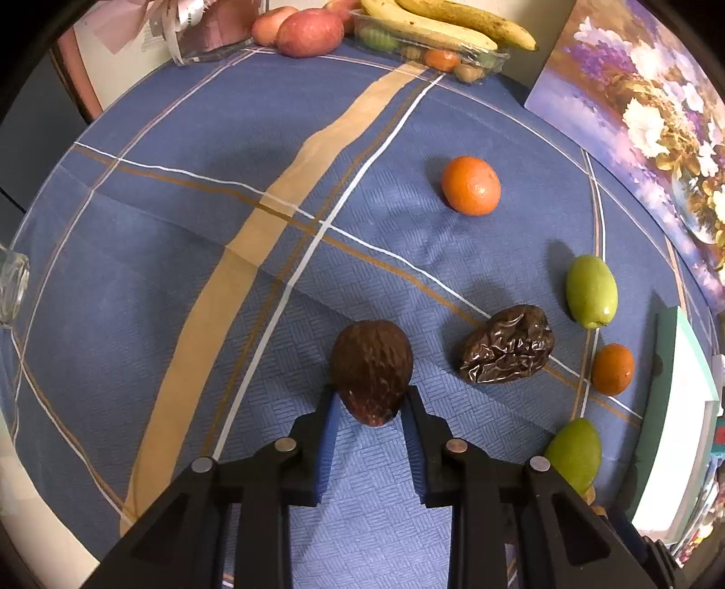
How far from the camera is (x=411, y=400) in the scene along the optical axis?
102 millimetres

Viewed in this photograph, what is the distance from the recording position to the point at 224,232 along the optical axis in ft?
0.452

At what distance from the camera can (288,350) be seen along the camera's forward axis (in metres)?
0.127

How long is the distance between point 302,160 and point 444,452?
0.175 m

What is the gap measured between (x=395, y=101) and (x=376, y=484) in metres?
0.272

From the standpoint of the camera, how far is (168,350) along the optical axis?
119 millimetres

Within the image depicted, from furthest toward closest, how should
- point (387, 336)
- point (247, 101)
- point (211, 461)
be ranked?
point (247, 101)
point (387, 336)
point (211, 461)

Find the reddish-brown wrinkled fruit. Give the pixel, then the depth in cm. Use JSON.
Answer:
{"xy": [370, 369], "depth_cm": 10.4}

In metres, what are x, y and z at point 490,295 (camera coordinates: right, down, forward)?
(0.070, -0.013, 0.146)

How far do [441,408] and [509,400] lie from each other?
4.1cm

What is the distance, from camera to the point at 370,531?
10.9 centimetres

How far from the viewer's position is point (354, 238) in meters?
0.145

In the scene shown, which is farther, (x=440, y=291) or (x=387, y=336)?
(x=440, y=291)

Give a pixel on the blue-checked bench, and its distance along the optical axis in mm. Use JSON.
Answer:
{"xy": [181, 272], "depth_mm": 130}

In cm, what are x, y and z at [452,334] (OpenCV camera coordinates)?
(4.4, 0.8, 13.8)

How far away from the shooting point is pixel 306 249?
0.460 feet

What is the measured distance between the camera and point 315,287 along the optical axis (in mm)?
136

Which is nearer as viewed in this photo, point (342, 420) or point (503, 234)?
point (342, 420)
